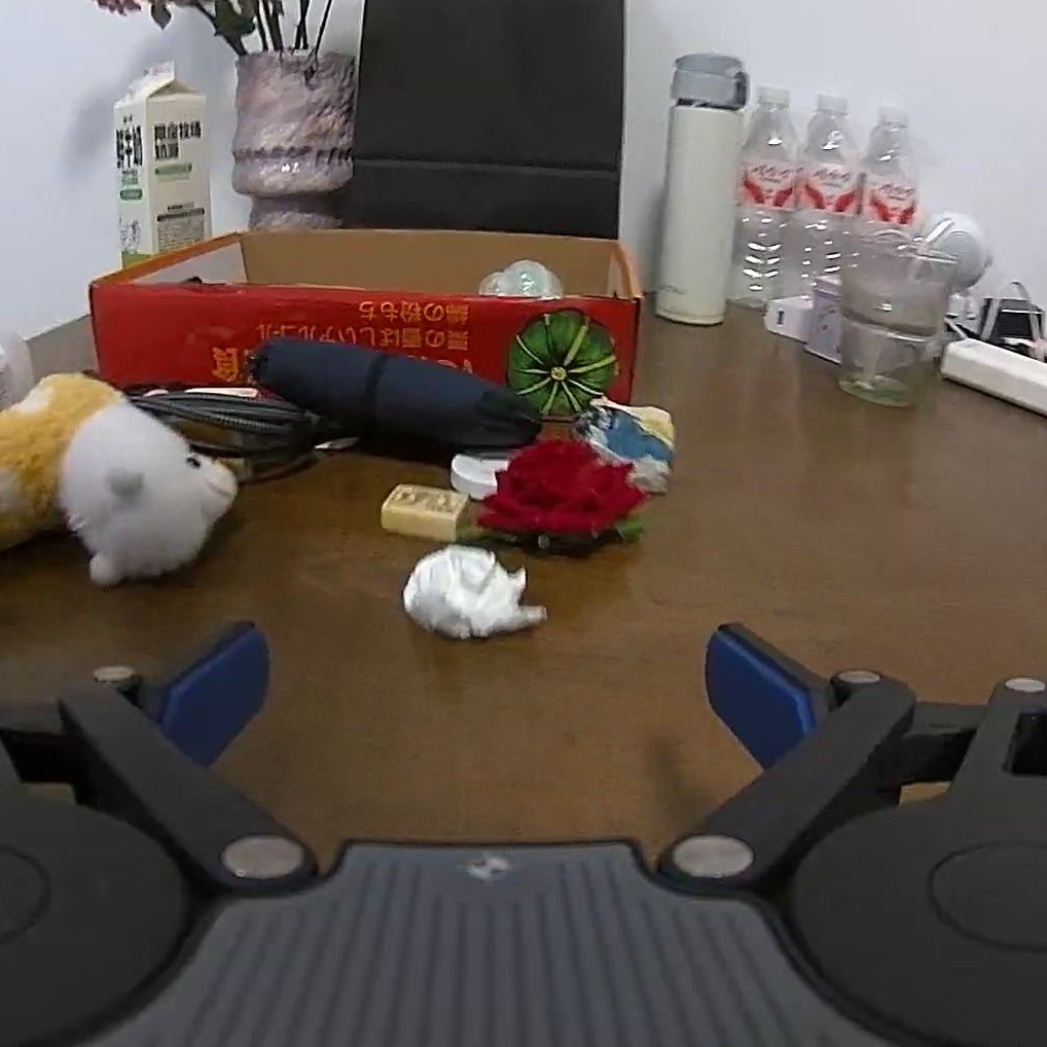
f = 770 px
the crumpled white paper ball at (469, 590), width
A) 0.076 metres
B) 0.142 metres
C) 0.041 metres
C

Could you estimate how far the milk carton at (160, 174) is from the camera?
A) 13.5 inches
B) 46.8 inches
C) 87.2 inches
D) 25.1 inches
D

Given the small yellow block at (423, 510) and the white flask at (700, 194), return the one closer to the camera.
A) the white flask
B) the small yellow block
B

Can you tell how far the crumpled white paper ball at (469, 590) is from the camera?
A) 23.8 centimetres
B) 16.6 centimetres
A

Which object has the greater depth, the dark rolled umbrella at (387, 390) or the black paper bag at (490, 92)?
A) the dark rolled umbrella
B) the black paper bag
B

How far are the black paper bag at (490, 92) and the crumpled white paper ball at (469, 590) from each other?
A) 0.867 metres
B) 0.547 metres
B

